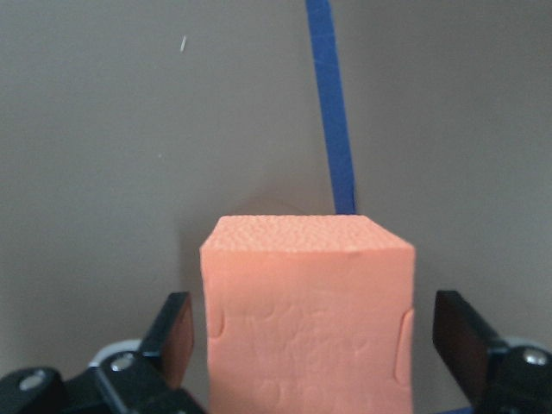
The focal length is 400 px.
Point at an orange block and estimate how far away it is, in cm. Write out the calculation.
Position in the image: (309, 292)
Endpoints: (207, 314), (412, 314)
Size in the image = 412 - 207 = 205 px
Actual size ≈ 5.8 cm
Depth = focal length · actual size / size in the image = 400 · 5.8 / 205 = 11.3 cm
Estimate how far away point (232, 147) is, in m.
0.17
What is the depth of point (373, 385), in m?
0.11
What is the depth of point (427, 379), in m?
0.18
